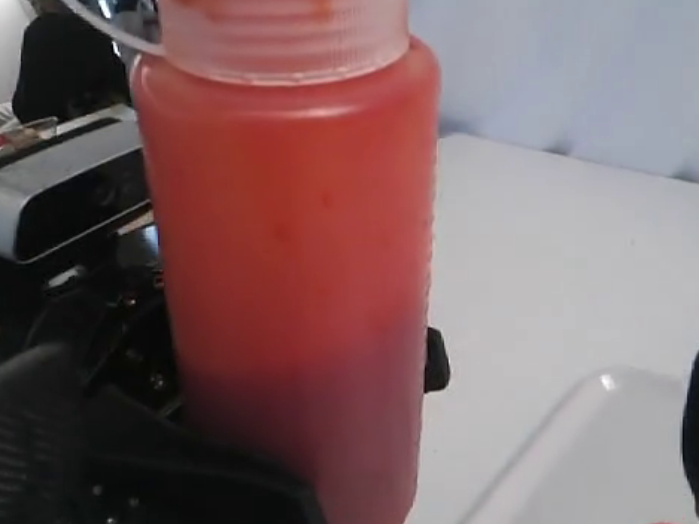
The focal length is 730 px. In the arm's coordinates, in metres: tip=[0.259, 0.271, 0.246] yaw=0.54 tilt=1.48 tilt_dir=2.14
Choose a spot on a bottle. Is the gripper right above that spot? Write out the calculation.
Bottle: at (291, 273)
Where the gripper would land: below the picture
Error right in the picture ≈ -0.016 m
Error up in the picture ≈ 0.043 m
Picture right, in the arm's axes = (cos(yaw), sin(yaw)) = (cos(0.54), sin(0.54)) = (0.858, 0.514)
Picture up, in the arm's axes = (-sin(yaw), cos(yaw)) = (-0.514, 0.858)
Move = error right × picture right + error up × picture up = -0.016 × (0.858, 0.514) + 0.043 × (-0.514, 0.858) = (-0.036, 0.029) m
Target = tip + move = (0.259, 0.271) + (-0.036, 0.029) = (0.223, 0.300) m
Distance to move = √((-0.036)² + 0.029²) = 0.046 m
Lined up (within 0.02 m)? 0.046 ≥ 0.02, so no
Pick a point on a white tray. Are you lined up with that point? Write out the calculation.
White tray: at (559, 511)
Where the gripper would land: below the picture
Error right in the picture ≈ 0.037 m
Error up in the picture ≈ 0.226 m
Picture right, in the arm's axes = (cos(yaw), sin(yaw)) = (cos(0.54), sin(0.54)) = (0.858, 0.514)
Picture up, in the arm's axes = (-sin(yaw), cos(yaw)) = (-0.514, 0.858)
Move = error right × picture right + error up × picture up = 0.037 × (0.858, 0.514) + 0.226 × (-0.514, 0.858) = (-0.084, 0.213) m
Target = tip + move = (0.259, 0.271) + (-0.084, 0.213) = (0.175, 0.484) m
Distance to move = √((-0.084)² + 0.213²) = 0.229 m
Lined up (within 0.02 m)? 0.229 ≥ 0.02, so no
